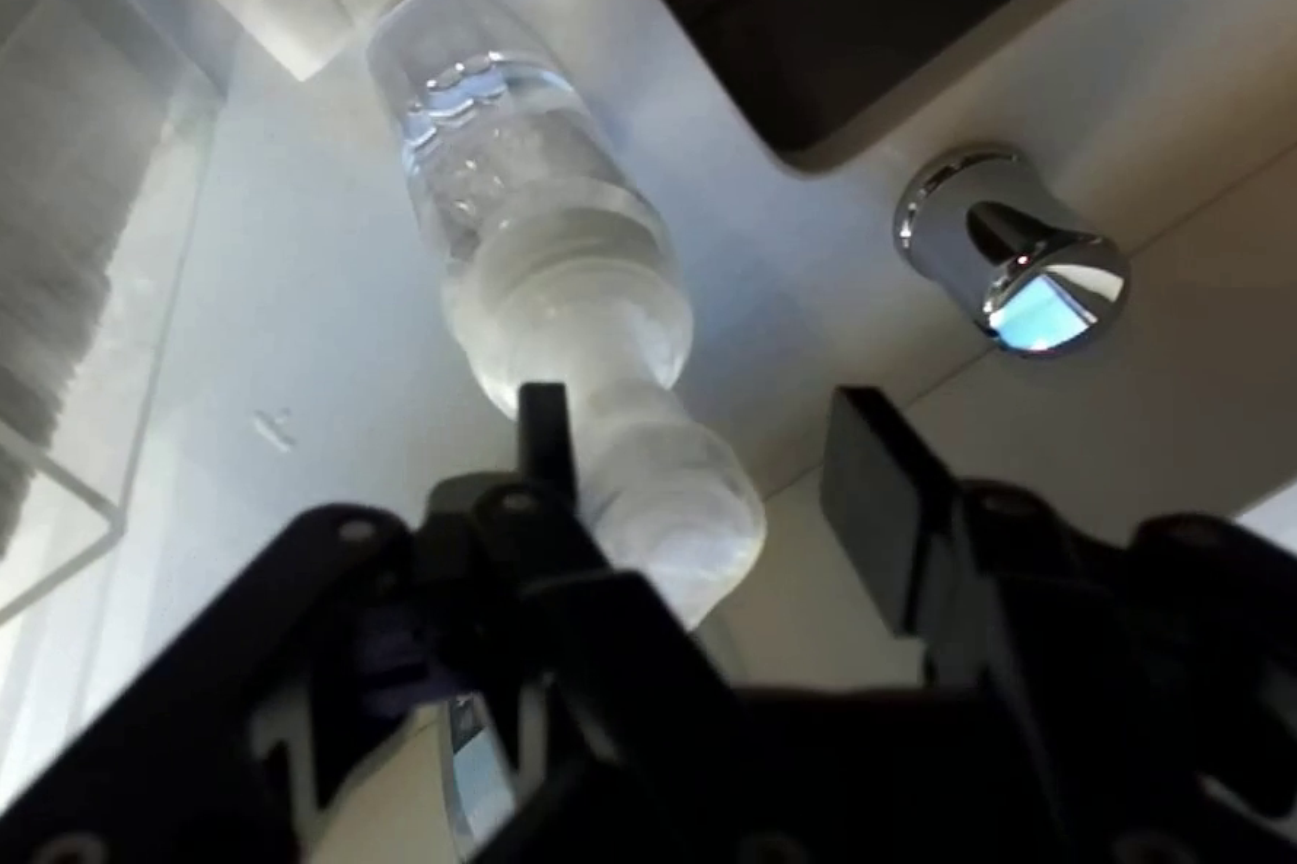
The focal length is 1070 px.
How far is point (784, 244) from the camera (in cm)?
33.6
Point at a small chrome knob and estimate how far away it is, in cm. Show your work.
Position in the image: (1006, 251)
Edges: (923, 166), (1095, 336)
Size in the image = sqrt((1095 - 923)^2 + (336 - 166)^2) = 242 px
Physical size ≈ 7.0 cm
Distance from the camera = focal length * physical size / size in the image = 1070 * 7.0 / 242 = 31.0 cm
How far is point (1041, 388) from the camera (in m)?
0.349
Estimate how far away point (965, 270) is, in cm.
30.2
